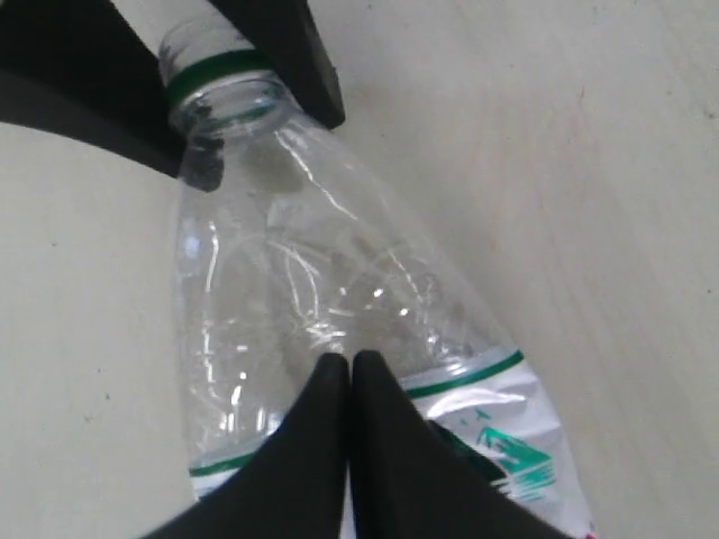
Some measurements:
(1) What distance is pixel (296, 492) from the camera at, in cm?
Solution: 6.9
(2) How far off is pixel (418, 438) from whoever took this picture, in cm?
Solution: 8.3
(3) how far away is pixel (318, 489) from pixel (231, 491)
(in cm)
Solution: 1.1
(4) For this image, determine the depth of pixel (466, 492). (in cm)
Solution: 6.9
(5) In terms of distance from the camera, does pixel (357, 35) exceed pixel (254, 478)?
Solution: Yes.
